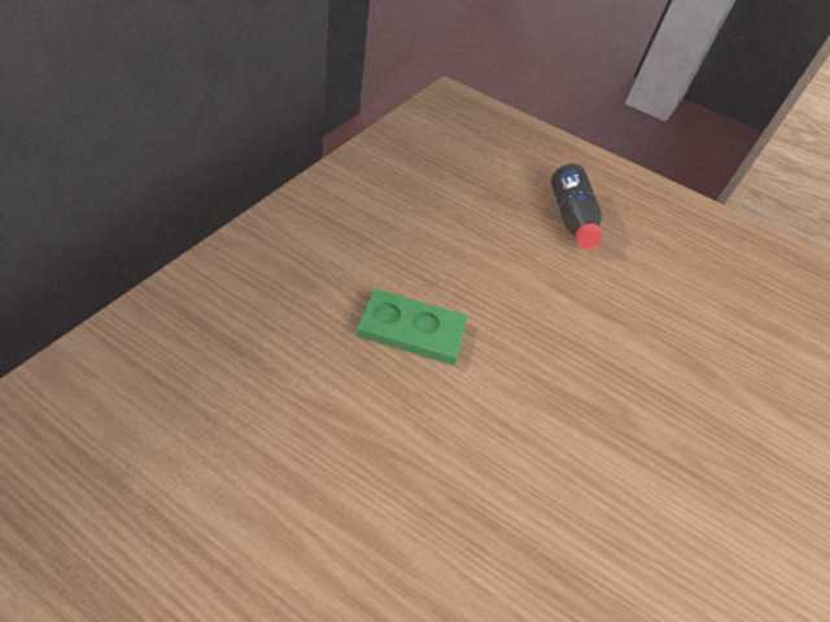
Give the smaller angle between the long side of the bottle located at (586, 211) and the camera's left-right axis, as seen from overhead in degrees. Approx. 87 degrees
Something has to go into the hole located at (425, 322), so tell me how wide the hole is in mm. Approx. 30 millimetres
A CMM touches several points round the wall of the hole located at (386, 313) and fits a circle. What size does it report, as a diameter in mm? Approx. 30 millimetres
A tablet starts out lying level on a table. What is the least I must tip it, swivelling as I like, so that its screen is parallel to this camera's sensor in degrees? Approx. 41 degrees
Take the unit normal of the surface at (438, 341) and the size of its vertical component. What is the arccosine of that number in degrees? Approx. 0 degrees
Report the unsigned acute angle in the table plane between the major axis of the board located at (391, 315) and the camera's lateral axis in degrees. Approx. 14 degrees
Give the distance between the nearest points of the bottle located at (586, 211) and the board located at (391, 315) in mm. Approx. 198 millimetres
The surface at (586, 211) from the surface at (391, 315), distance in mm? Approx. 294 millimetres
